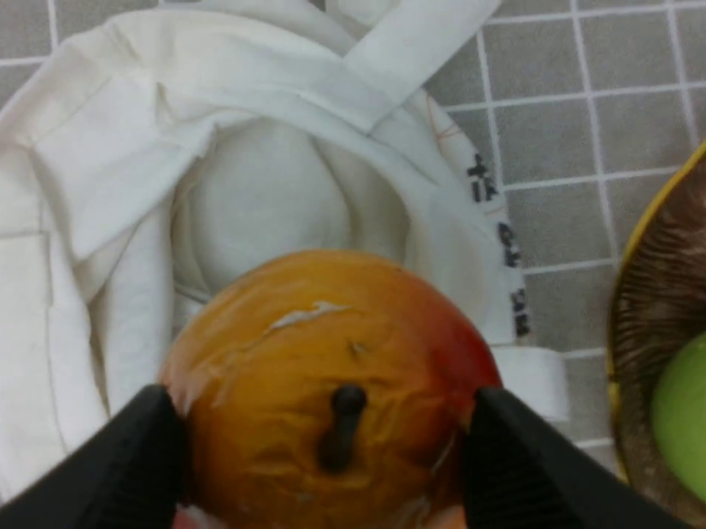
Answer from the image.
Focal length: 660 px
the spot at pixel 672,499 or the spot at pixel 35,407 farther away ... the spot at pixel 672,499
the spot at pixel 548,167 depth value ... 0.31 metres
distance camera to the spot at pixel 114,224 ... 0.22 metres
